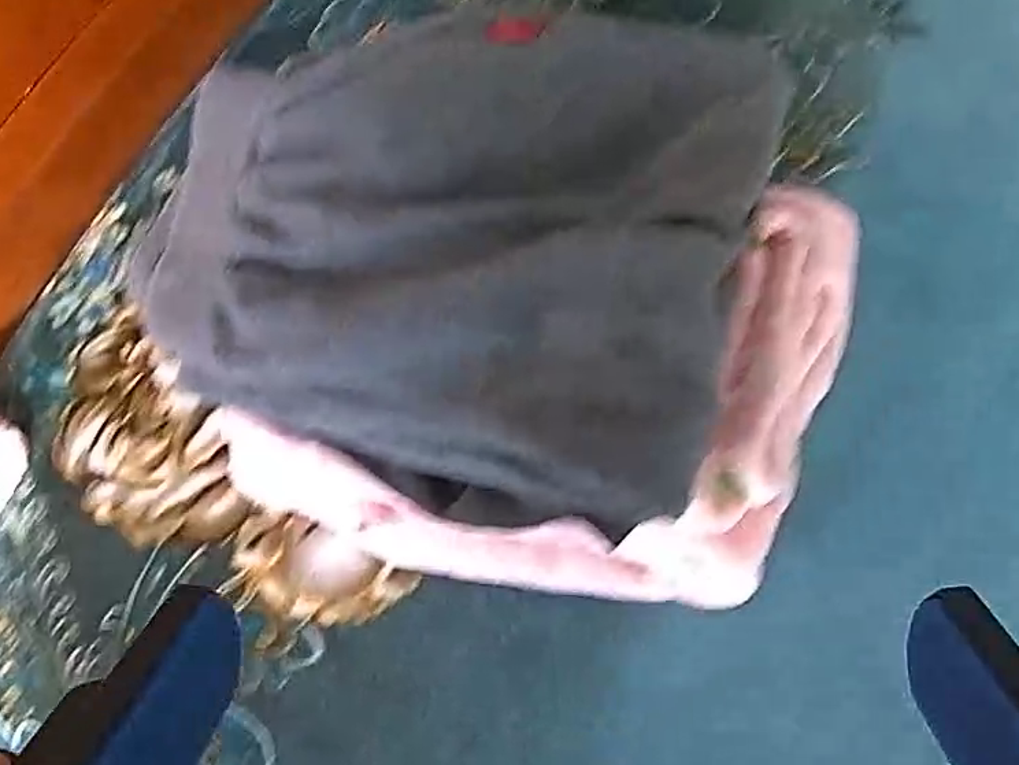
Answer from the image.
[request] Planning a pinch grasp on the grey garment near (x=454, y=254): how wide is it, in metres?
[reply] About 0.181 m.
[request] Tell me how far into the scene the grey garment near (x=454, y=254) sits, measured from the camera. Report lengths in metres.
[reply] About 0.303 m.
